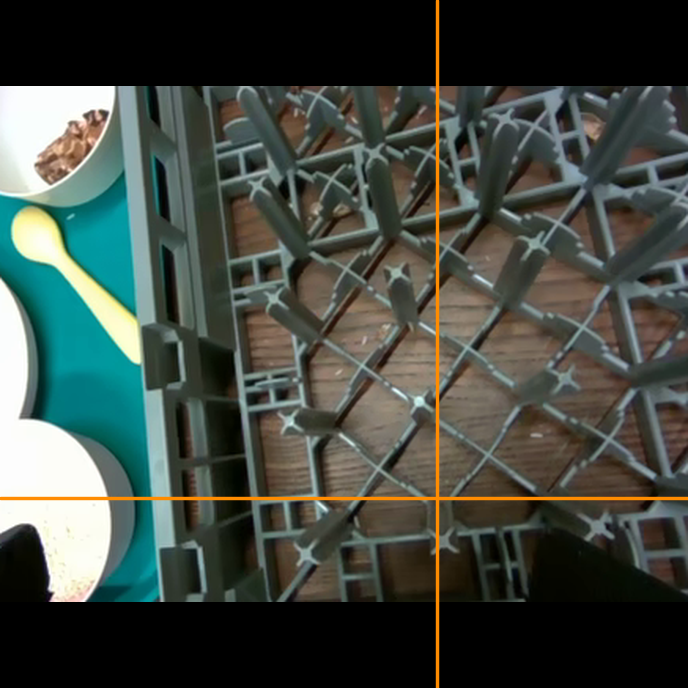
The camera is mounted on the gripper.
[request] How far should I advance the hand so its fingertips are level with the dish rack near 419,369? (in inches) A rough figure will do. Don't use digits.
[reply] Seven inches
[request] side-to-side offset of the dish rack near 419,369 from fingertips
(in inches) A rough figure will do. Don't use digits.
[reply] Right three inches
